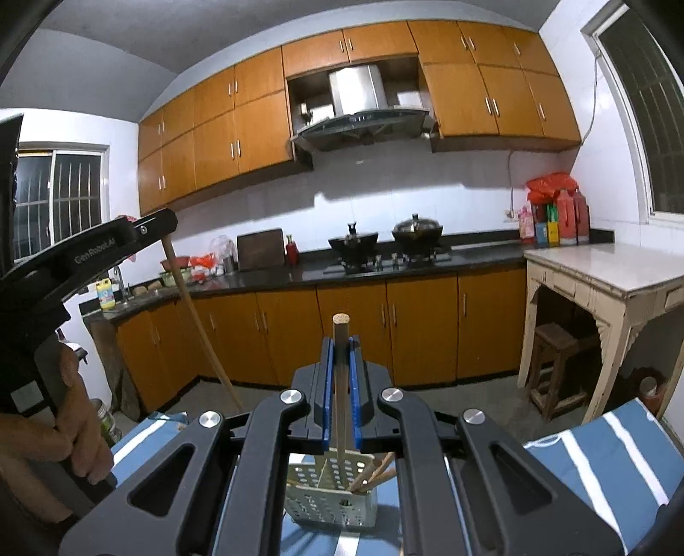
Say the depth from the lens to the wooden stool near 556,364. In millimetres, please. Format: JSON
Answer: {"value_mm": 813}
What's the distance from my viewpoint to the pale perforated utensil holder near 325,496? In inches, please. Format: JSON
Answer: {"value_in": 9}
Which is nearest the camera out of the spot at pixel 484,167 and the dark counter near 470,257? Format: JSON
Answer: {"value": "dark counter near 470,257"}
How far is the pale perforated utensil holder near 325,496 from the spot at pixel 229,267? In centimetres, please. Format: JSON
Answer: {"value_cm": 207}
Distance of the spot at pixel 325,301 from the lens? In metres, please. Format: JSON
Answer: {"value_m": 1.43}
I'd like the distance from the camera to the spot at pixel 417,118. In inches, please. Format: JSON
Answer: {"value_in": 51}
